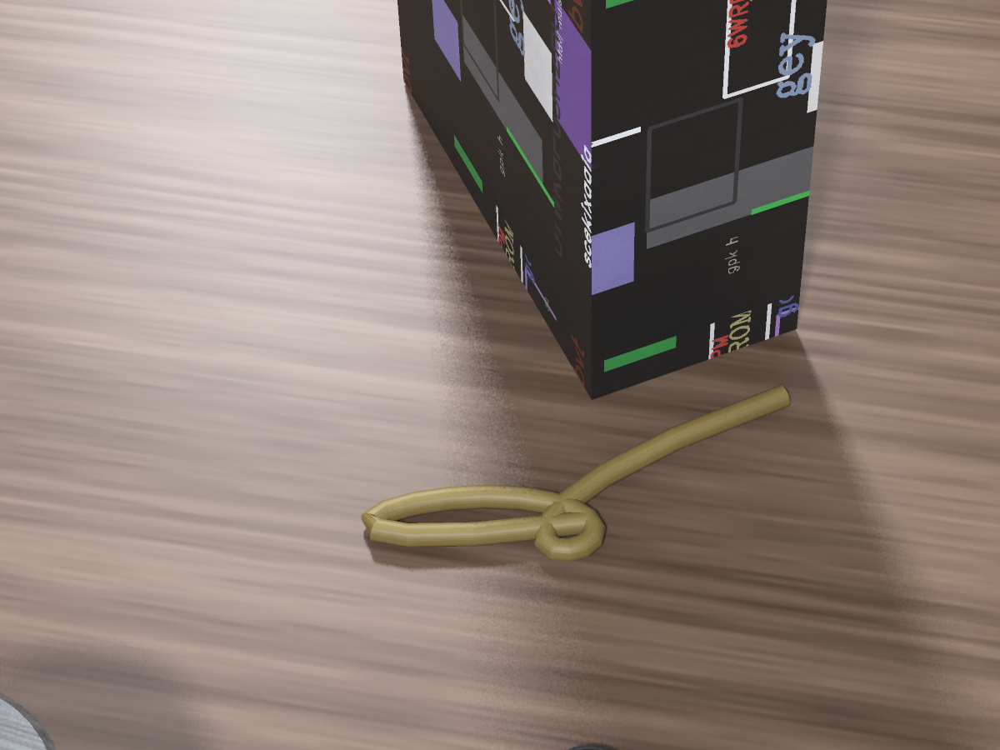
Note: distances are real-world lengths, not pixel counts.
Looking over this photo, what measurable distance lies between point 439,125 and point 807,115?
5.83 inches

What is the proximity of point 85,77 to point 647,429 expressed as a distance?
225 mm

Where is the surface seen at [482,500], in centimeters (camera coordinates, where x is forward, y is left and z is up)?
(66.2, 0.5, -3.3)

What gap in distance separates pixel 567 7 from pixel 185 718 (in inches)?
7.91

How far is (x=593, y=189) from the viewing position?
62.7 centimetres

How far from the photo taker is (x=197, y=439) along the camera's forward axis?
685mm

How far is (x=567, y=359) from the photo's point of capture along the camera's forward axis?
699 mm

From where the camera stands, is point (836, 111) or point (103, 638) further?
point (836, 111)

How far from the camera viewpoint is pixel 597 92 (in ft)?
1.975

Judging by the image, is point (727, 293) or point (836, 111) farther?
point (836, 111)

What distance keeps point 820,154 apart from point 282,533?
0.208 m

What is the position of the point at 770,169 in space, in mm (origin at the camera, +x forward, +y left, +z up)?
(649, -71, 54)

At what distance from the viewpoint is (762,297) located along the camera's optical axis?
68.7 centimetres

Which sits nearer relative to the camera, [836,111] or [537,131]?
[537,131]

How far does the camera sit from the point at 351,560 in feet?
2.154

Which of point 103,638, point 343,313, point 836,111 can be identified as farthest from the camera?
point 836,111

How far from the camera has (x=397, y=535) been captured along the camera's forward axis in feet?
2.148

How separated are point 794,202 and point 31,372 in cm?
21.9

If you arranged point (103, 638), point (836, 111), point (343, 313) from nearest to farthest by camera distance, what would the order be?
point (103, 638), point (343, 313), point (836, 111)

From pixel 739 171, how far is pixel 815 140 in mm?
116

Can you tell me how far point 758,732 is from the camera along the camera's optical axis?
61.8 cm

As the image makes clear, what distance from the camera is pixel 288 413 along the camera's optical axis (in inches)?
27.16

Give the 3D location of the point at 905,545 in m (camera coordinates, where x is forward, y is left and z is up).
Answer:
(0.654, -0.107, -0.045)
